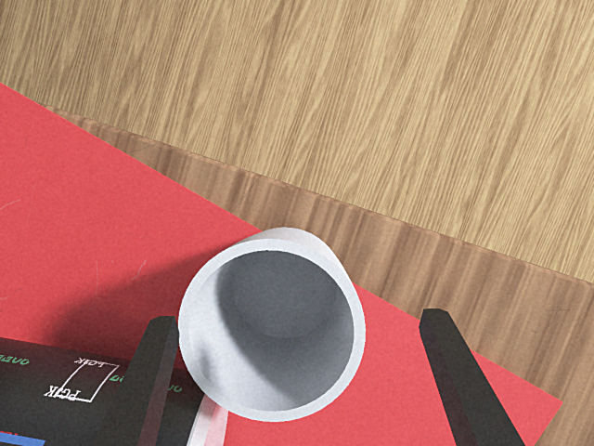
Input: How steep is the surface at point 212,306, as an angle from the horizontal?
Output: 88 degrees
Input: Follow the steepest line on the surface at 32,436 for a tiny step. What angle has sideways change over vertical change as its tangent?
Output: 51 degrees
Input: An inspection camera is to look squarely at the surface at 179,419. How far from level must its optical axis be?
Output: 31 degrees
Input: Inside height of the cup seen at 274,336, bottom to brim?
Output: 5.8 cm
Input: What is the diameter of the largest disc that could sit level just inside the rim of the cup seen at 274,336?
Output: 5.4 cm
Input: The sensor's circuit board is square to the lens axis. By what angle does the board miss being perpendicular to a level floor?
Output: 84 degrees
